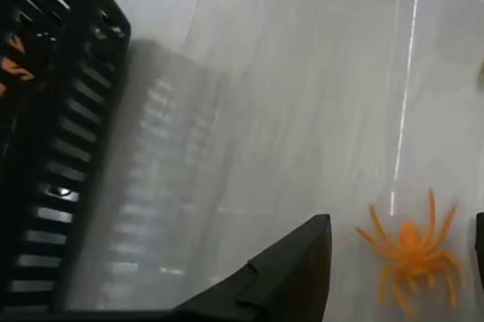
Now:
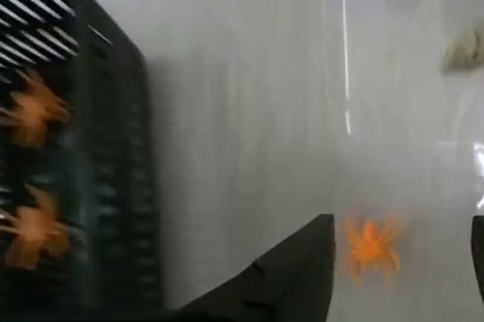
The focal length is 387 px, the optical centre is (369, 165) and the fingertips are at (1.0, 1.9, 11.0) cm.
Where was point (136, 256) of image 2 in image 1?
[22, 252]
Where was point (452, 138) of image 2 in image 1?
[482, 165]
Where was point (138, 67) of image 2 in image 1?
[120, 31]
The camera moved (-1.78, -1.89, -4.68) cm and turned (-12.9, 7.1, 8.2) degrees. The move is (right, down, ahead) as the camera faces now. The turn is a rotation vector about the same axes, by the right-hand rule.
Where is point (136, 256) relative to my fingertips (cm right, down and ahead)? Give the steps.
Match in image 1: (22, 252)
Lens distortion: small
Corrected for the turn = (22, 252) rotated by (12.9, -7.1, -8.2) degrees = (-46, 225)
Disparity in x = -46 − 136 = -182 px
Pixels from centre = -46 − 369 = -415 px
Depth = (focal length × move right − pixels from centre × move ahead) / disparity = (387 × (-1.78) − (-415) × (-4.68)) / (-182) = (-688.86 − 1942.2) / (-182) = -2631.06 / (-182) = 14.5 cm
Right of the camera ≈ -8.9 cm
Down from the camera ≈ 3.5 cm
Offset = (right, down, depth) − fingertips = (-8.9, 3.5, 14.5) − (1.0, 1.9, 11.0) = (-9.9, 1.6, 3.5) cm
Between the fingers? no
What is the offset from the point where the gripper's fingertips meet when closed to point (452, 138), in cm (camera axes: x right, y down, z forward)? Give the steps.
Match in image 1: (482, 165)
Lens distortion: small
Corrected for the turn = (482, 165) rotated by (12.9, -7.1, -8.2) degrees = (427, 65)
Disparity in y = 65 − 138 = -73 px
Pixels from centre = 65 − 165 = -100 px
Depth = (focal length × move down − pixels from centre × move ahead) / disparity = (387 × (-1.89) − (-100) × (-4.68)) / (-73) = (-731.43 − 468) / (-73) = -1199.43 / (-73) = 16.4 cm
Right of the camera = (x − centre x) × depth / focal length = (452 − 369) × 16.4 / 387 = 3.5 cm
Down from the camera = (y − centre y) × depth / focal length = (138 − 165) × 16.4 / 387 = -1.1 cm
Offset = (right, down, depth) − fingertips = (3.5, -1.1, 16.4) − (1.0, 1.9, 11.0) = (2.5, -3.0, 5.4) cm
Between the fingers? no
